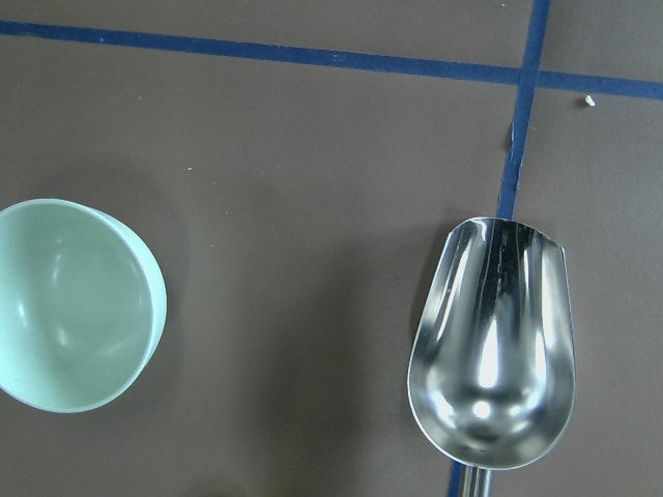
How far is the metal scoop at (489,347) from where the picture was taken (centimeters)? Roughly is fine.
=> 30 centimeters, roughly.
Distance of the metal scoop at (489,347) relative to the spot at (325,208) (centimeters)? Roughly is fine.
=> Estimated: 14 centimeters.
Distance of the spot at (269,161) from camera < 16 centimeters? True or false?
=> false
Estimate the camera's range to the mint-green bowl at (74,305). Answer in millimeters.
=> The depth is 347 millimeters.
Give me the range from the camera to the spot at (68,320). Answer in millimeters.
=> 348 millimeters or so.
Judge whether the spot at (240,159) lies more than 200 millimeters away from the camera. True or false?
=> true
